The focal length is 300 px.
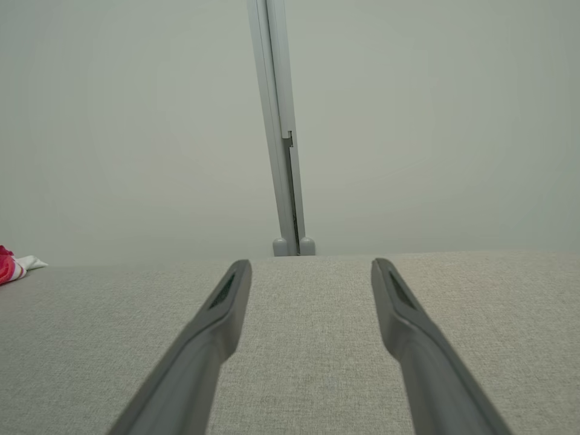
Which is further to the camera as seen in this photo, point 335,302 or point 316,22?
point 316,22

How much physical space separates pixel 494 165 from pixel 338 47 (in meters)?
0.42

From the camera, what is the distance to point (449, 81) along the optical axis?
1.882ft

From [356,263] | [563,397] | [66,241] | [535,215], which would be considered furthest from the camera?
[66,241]

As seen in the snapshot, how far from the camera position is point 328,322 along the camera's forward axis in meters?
0.29

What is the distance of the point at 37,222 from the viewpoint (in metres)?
0.84

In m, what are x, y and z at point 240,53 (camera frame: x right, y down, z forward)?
(-0.100, -0.331, 0.606)

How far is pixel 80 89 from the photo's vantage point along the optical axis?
0.68m

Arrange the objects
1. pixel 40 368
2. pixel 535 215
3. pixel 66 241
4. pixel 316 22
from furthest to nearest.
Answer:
pixel 66 241 → pixel 535 215 → pixel 316 22 → pixel 40 368

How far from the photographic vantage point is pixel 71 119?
70.8cm

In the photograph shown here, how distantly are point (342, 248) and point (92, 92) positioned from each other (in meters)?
0.69

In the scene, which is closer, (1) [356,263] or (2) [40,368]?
(2) [40,368]

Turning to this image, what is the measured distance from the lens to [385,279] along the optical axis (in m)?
0.09

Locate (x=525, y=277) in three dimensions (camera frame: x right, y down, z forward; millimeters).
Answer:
(282, 72, 340)

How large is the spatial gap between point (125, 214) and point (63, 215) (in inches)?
7.43

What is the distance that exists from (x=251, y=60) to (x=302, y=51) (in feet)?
0.35

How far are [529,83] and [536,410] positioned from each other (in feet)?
2.03

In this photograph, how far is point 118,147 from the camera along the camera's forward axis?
0.72 metres

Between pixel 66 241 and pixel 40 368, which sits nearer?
pixel 40 368

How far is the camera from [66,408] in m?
0.23

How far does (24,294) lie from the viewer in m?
0.42

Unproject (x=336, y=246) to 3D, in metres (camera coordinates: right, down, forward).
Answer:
(0.120, 0.078, 0.765)

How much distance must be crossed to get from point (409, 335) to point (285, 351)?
0.685 ft
